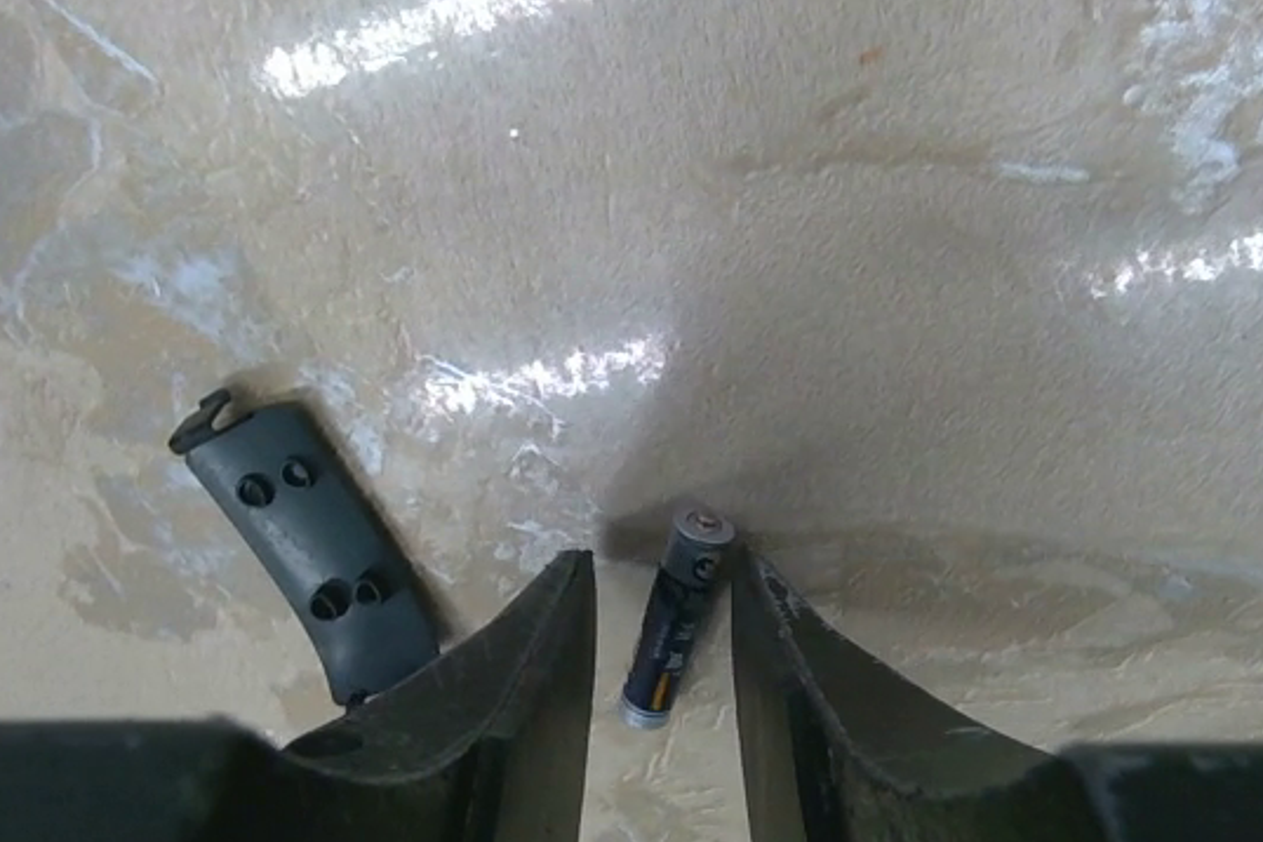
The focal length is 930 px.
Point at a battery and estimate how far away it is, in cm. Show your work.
Pixel: (685, 589)
Opposite edges: (645, 610), (703, 628)
Size in the image = sqrt((703 - 645)**2 + (628 - 610)**2) = 61 px
Real size ~ 1.0 cm
Distance = focal length * real size / size in the image = 930 * 1.0 / 61 = 15.2 cm
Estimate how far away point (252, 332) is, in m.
0.154
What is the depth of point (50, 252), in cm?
15.7
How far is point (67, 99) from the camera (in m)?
0.143
